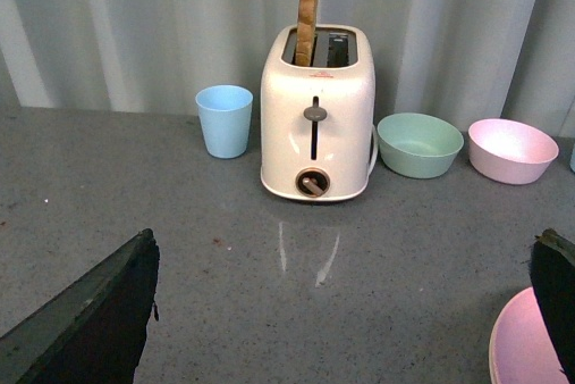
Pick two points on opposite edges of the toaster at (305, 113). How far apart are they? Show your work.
Actual span ~ 12.3 cm
Edge pixels: (261, 113), (372, 113)
Span in pixels = 372 - 261 = 111 px
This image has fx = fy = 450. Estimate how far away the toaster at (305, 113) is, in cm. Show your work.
Distance = focal length * actual span / span in pixels = 450 * 12.3 / 111 = 49.9 cm
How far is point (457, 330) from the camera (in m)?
0.412
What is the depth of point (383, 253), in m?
0.494
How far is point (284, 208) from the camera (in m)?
0.556
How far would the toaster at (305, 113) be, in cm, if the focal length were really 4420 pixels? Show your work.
Distance = focal length * actual span / span in pixels = 4420 * 12.3 / 111 = 489.8 cm
